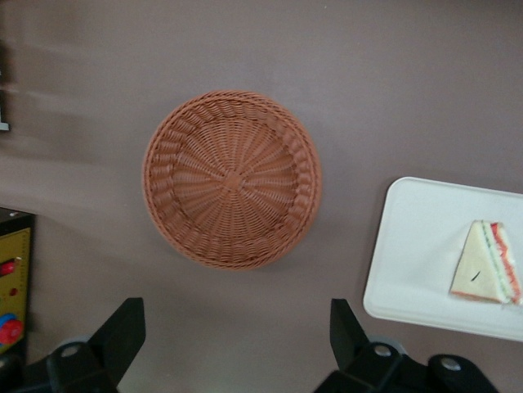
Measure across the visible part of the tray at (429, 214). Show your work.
Actual span ≈ 26.7 cm
Endpoints: (441, 328), (465, 186)
Apparent span = √((465 - 441)² + (328 - 186)²) = 144 px
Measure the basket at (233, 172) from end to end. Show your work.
Actual span ≈ 29.0 cm
Endpoints: (232, 91), (232, 269)
Apparent span = 269 - 91 = 178 px
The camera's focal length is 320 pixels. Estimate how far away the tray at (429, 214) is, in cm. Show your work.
Distance = focal length · actual span / apparent span = 320 · 26.7 / 144 = 59.3 cm
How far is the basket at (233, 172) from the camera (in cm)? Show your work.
Distance = focal length · actual span / apparent span = 320 · 29.0 / 178 = 52.1 cm
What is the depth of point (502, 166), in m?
0.54
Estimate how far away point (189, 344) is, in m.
0.62
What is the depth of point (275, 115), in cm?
49.4
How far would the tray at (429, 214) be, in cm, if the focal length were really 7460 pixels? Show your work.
Distance = focal length · actual span / apparent span = 7460 · 26.7 / 144 = 1383.2 cm
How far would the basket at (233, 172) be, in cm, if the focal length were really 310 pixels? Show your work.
Distance = focal length · actual span / apparent span = 310 · 29.0 / 178 = 50.5 cm
